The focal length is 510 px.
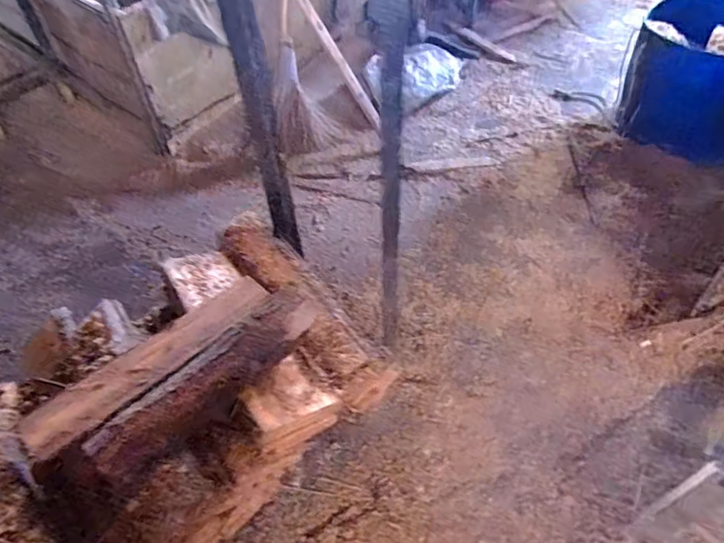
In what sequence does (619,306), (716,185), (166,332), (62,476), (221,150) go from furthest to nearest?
(221,150), (716,185), (619,306), (166,332), (62,476)

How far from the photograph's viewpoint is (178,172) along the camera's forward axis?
2.030 m

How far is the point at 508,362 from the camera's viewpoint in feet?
4.909

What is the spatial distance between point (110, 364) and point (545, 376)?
43.71 inches

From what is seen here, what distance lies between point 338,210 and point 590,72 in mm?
1516

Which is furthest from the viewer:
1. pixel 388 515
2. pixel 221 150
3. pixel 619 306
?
pixel 221 150

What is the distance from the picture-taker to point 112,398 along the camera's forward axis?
0.899 m

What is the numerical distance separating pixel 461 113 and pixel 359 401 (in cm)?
162.0

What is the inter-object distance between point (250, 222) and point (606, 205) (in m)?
1.333

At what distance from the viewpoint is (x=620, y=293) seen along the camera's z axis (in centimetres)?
165.0

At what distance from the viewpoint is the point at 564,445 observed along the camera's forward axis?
133.8cm

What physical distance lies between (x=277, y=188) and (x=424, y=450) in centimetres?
76.6

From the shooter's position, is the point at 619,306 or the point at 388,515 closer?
the point at 388,515

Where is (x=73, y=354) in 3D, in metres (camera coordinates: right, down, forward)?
(-0.564, 0.162, 0.986)

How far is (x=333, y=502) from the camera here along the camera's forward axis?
1261mm

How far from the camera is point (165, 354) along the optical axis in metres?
0.943

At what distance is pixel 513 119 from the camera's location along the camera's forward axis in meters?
2.281

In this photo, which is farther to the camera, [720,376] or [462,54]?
[462,54]

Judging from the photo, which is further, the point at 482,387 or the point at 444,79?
the point at 444,79

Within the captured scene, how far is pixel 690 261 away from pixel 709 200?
325 mm

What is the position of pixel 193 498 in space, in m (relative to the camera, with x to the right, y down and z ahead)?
(-0.289, 0.390, 0.872)

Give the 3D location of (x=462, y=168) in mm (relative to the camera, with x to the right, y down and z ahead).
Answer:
(403, -413, 2063)

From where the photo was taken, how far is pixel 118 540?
0.823m
